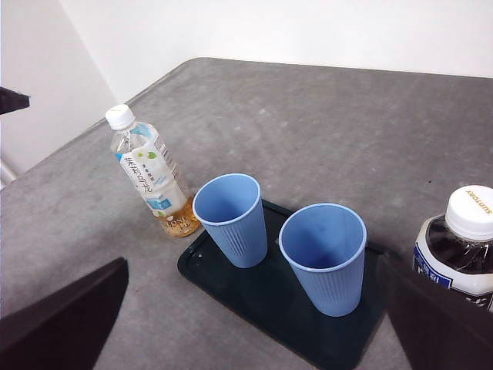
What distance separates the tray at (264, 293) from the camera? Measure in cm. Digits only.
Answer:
42.0
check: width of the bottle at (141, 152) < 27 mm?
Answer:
no
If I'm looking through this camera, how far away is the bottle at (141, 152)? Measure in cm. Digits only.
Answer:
41.2
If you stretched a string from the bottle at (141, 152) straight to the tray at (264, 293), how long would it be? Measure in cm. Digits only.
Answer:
22.4
